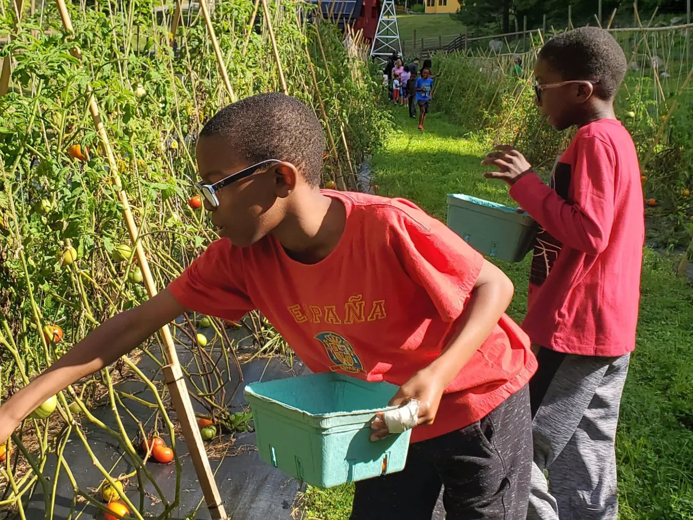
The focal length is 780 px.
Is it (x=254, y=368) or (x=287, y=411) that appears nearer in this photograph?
(x=287, y=411)

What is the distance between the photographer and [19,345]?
215 cm

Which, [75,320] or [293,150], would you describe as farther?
[75,320]

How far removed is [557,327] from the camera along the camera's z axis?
193 cm

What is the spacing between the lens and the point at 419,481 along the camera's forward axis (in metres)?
1.68

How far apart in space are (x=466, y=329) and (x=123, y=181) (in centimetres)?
117

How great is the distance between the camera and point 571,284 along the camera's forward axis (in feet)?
6.36

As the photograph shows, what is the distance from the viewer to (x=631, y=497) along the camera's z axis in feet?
8.30

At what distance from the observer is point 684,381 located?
3333mm

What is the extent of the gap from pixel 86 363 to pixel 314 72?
5.09m

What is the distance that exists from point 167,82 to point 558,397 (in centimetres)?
187

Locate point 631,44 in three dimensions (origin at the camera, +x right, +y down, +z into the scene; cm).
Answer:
(324, -246, 903)

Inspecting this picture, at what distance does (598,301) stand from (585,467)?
1.47ft

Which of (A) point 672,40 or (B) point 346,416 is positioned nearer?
(B) point 346,416

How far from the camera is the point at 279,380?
1.48m

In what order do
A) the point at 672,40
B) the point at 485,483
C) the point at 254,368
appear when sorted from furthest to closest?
1. the point at 672,40
2. the point at 254,368
3. the point at 485,483

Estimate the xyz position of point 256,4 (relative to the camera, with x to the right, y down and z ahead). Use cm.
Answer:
(-50, -143, 437)

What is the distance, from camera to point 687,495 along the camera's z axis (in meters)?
2.49

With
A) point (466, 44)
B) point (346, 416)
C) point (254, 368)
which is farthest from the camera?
point (466, 44)

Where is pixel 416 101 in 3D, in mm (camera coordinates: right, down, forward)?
(1382, -3158, 15647)

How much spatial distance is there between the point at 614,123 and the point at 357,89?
5.40 m

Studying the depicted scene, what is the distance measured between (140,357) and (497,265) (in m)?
2.57

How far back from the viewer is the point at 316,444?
1244 millimetres
